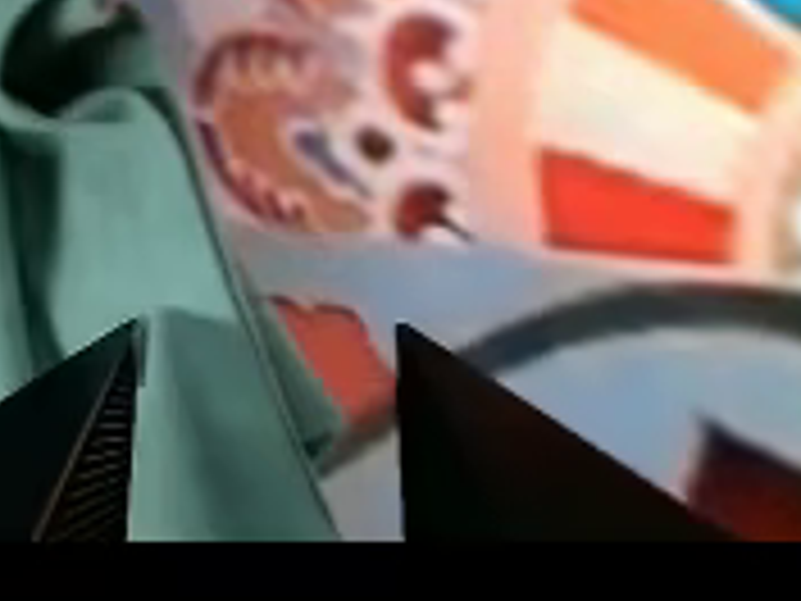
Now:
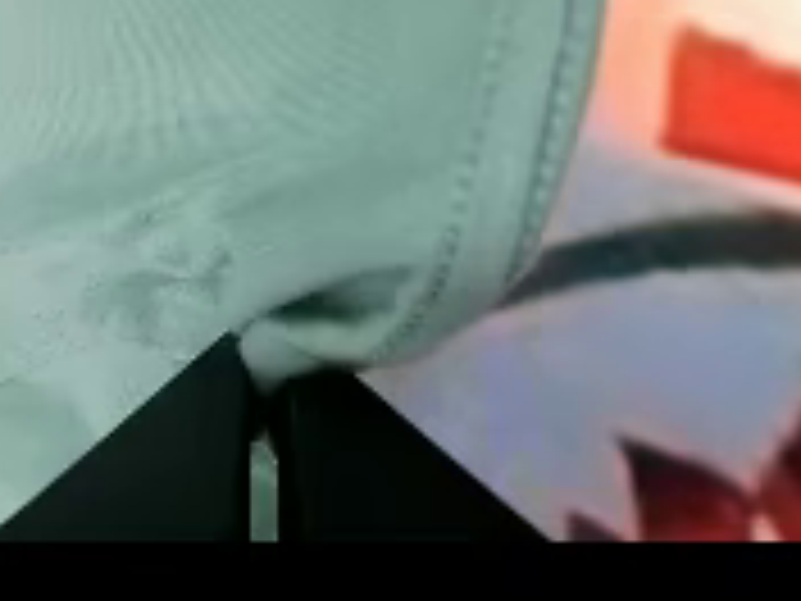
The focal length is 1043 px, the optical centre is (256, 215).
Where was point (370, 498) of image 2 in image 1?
on the gripper
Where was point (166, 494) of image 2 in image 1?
on the gripper
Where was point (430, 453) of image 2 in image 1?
on the gripper
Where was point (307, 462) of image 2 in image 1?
on the gripper
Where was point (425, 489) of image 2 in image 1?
on the gripper
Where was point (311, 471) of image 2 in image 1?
on the gripper
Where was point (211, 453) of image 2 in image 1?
on the gripper
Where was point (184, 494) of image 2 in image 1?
on the gripper
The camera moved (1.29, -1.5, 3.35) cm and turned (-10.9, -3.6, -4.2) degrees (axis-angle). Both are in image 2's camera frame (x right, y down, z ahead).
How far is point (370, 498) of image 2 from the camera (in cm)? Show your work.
Match in image 1: it moves with the camera, so can't triangulate
Depth by eye ≈ 10.8 cm
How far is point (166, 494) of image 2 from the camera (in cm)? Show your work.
Match in image 1: it moves with the camera, so can't triangulate
Depth by eye ≈ 10.8 cm
